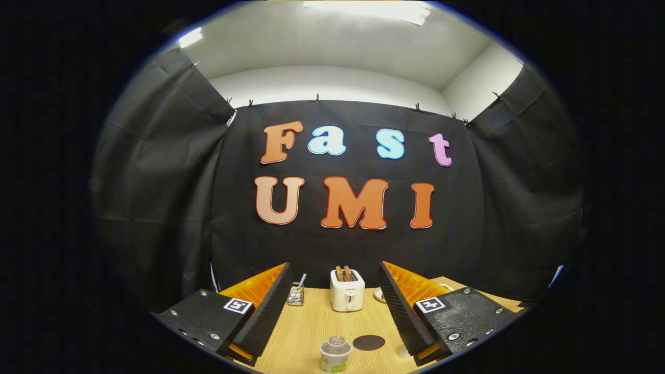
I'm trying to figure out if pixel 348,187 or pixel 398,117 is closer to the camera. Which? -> Pixel 348,187.
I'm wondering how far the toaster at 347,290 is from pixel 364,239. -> About 358 millimetres.
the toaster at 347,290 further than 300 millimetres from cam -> Yep.
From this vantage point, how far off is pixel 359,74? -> About 1709 millimetres.
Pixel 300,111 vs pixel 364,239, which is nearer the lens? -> Pixel 364,239.
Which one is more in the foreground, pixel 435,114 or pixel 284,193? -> Pixel 284,193.
